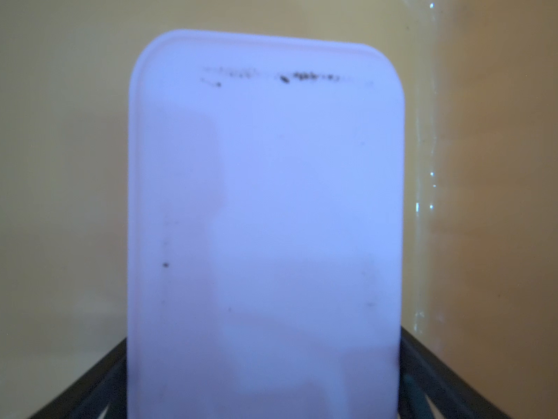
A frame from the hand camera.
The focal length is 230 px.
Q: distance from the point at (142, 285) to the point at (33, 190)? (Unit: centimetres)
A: 6.2
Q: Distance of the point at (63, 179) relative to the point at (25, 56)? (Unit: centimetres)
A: 4.1
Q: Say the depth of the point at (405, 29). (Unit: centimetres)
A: 11.0
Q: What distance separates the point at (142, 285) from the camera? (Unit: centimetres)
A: 6.2
